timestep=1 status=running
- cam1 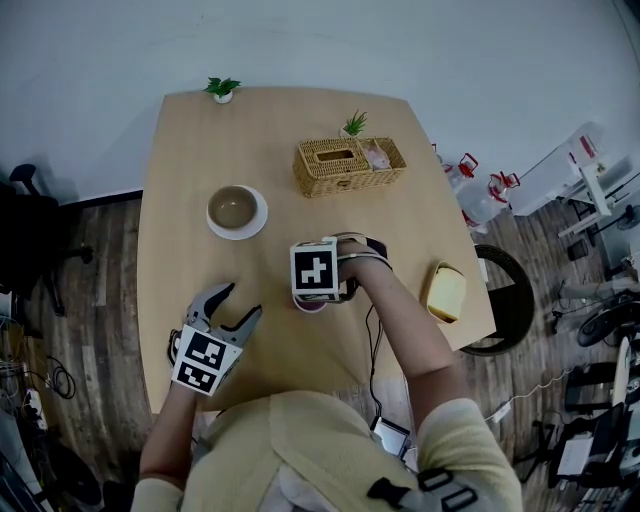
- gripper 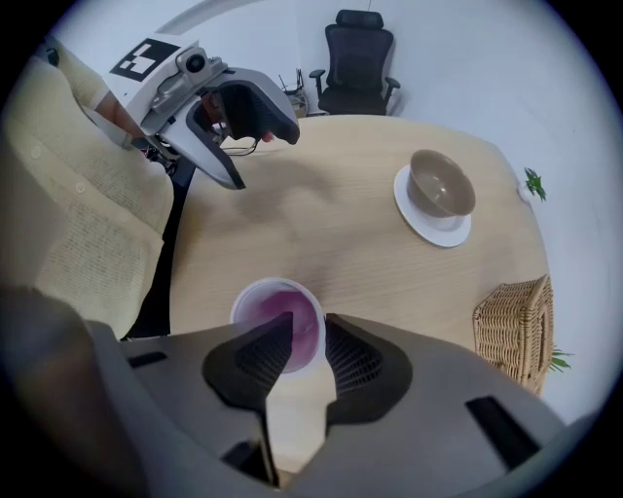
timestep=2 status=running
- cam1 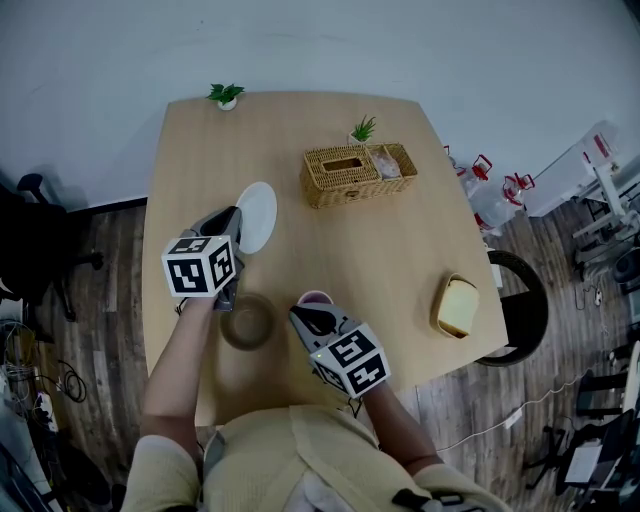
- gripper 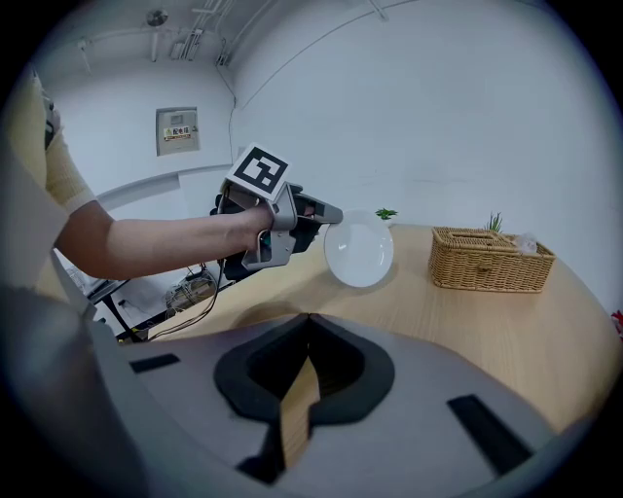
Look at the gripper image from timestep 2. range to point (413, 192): 63 cm
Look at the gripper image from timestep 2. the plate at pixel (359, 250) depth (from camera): 28 cm
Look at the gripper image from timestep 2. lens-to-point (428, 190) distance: 58 cm
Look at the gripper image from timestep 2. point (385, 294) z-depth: 27 cm
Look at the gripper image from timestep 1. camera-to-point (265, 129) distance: 13 cm
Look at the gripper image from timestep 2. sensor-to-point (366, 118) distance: 64 cm
